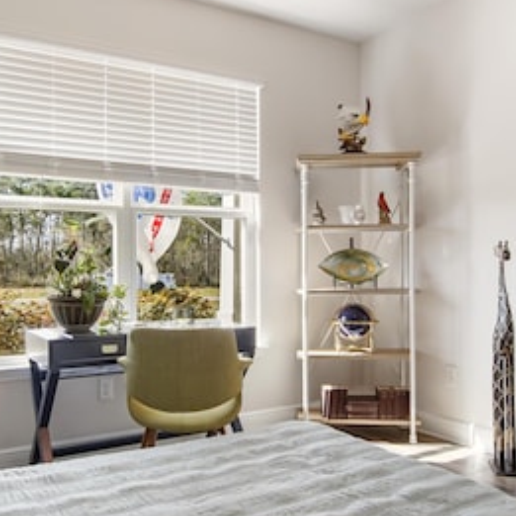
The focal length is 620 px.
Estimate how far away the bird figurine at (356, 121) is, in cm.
404.3
